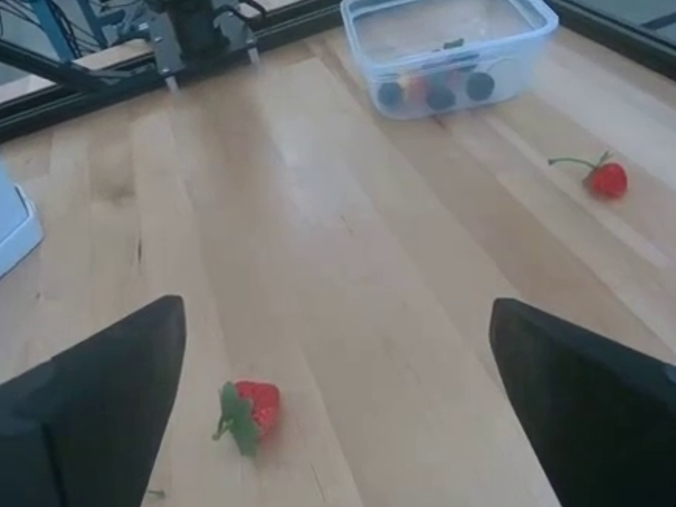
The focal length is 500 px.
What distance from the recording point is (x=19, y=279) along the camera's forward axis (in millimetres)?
411

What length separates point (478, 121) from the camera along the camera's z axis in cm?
45.8

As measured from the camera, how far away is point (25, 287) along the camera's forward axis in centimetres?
40.4

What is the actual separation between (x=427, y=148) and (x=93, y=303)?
306 millimetres

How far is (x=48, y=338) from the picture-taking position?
1.186ft

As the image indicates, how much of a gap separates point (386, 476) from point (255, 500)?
0.07 meters

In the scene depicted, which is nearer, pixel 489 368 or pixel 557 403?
pixel 557 403

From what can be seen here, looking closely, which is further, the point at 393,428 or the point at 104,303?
the point at 104,303

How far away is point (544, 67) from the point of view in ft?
1.64

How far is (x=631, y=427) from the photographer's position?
74 millimetres

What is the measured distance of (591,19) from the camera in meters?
0.52

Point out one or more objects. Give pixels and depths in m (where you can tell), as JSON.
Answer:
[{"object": "cherry", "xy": [603, 177], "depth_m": 0.369}, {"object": "red strawberry", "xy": [250, 413], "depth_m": 0.268}, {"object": "tupperware", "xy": [450, 39]}]

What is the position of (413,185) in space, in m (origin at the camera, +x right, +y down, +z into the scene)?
(0.060, -0.056, 0.416)

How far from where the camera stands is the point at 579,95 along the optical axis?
0.46 m

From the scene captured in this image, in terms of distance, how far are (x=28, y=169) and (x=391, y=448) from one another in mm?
500

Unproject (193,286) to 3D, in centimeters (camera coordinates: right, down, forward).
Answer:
(-11.1, 2.5, 37.6)

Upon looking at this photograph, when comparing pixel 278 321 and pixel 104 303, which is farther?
pixel 104 303

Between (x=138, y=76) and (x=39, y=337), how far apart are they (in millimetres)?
369
